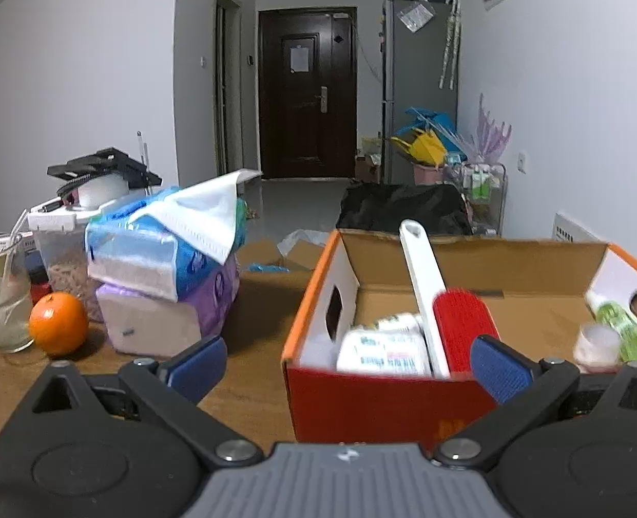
| camera range to the spot at (359,76) (meters) | 4.10 |
| the spot at (160,407) depth (meters) | 0.07 |
| which nearer the spot at (217,156) vs the spot at (386,60) | spot at (386,60) |
| estimated depth of the spot at (263,390) (meters) | 0.28 |
| the spot at (492,254) or the spot at (273,78) farther away | spot at (273,78) |
